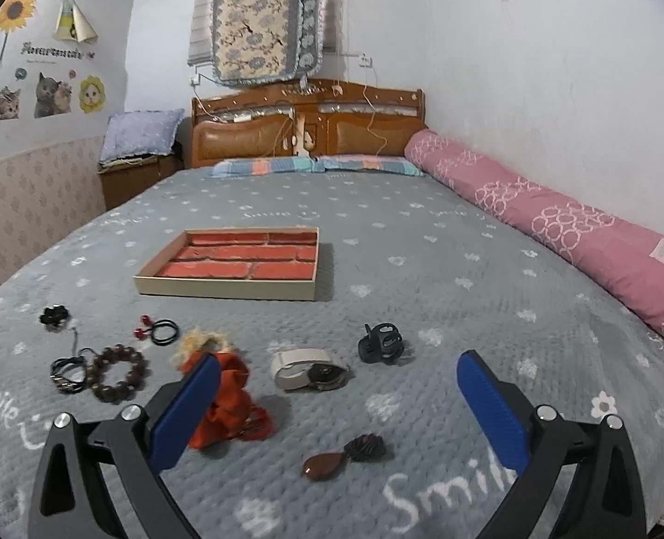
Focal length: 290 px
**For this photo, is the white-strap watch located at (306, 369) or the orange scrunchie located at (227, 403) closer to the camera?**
The orange scrunchie

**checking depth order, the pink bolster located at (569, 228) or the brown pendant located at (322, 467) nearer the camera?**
The brown pendant

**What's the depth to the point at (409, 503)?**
16.5 cm

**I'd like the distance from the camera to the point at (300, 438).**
22.9 cm

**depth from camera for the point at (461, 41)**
121.1 cm

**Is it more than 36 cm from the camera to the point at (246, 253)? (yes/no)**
Yes

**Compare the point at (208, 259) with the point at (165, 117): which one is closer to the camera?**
The point at (208, 259)

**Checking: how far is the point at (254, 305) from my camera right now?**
42.1 cm

